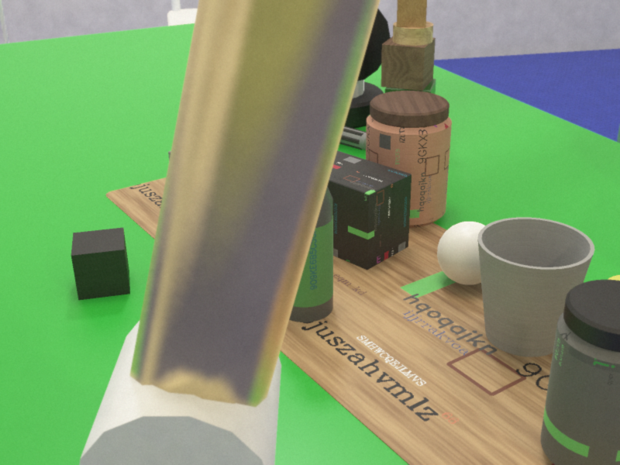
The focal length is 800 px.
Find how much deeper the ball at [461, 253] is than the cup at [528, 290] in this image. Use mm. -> About 105 millimetres.
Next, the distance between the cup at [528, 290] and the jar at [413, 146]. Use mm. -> About 240 millimetres.
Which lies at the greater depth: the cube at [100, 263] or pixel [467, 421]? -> The cube at [100, 263].
